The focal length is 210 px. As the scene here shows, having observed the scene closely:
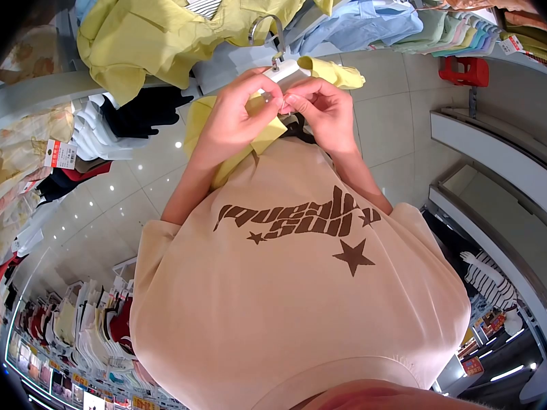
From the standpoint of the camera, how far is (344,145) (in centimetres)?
29.1

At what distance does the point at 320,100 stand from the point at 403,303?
0.970 feet

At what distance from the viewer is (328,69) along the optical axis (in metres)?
0.31

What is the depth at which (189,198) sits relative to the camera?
0.32 meters

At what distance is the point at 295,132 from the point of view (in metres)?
0.38

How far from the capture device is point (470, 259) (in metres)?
1.32

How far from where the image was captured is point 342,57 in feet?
3.96

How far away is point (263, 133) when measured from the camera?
32.5 cm

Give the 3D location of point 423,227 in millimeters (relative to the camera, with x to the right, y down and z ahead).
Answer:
(285, 41, 324)

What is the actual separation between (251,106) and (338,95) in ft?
0.41

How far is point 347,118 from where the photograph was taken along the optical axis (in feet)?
0.89

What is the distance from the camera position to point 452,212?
1.78 metres

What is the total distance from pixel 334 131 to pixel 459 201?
2443mm

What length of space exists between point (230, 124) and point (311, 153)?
0.14 meters

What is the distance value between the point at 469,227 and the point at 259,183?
2.42 meters

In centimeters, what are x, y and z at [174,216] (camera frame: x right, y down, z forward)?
(-17.3, 1.9, 33.9)

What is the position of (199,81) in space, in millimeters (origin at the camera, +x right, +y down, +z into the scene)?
(-483, -790, 1116)

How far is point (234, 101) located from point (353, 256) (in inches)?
9.02
